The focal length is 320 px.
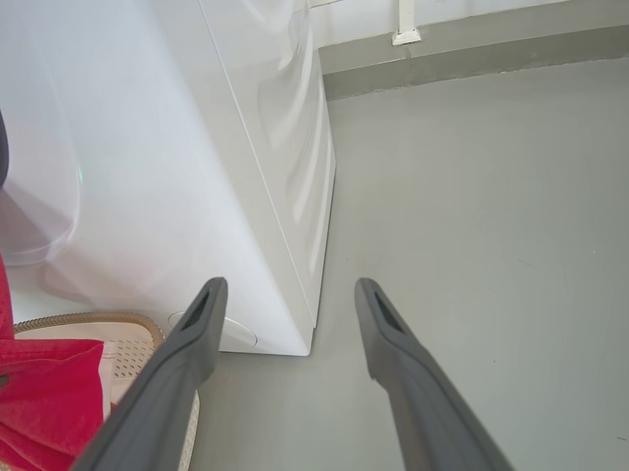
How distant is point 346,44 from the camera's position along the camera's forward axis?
3.605 feet

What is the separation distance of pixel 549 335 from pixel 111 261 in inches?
19.79

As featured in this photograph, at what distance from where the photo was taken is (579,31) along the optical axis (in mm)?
817

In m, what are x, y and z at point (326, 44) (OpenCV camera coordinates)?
(0.037, -0.631, 1.125)

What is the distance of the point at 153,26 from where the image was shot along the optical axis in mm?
158

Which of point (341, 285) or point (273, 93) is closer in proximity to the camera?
point (273, 93)

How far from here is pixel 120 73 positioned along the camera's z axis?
173mm

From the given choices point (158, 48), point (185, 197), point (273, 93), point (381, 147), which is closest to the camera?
point (158, 48)

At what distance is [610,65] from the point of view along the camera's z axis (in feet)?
2.611

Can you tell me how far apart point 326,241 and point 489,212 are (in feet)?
0.863

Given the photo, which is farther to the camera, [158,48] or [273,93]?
[273,93]

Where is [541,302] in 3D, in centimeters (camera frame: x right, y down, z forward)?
(29.0, 8.7, 43.2)

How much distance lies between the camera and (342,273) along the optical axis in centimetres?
51.7

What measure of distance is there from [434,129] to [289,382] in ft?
2.038

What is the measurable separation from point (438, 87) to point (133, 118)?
2.876 ft

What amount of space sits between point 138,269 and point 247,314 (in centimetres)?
12.4

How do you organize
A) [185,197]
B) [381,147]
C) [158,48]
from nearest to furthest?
[158,48] < [185,197] < [381,147]

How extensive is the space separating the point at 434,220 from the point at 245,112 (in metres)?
0.402

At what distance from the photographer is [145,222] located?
256 mm

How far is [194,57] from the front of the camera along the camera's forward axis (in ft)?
0.615

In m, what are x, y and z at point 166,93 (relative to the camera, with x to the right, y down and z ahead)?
(-0.082, -0.079, 0.178)

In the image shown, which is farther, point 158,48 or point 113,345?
point 113,345

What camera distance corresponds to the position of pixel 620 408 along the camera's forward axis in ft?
1.105
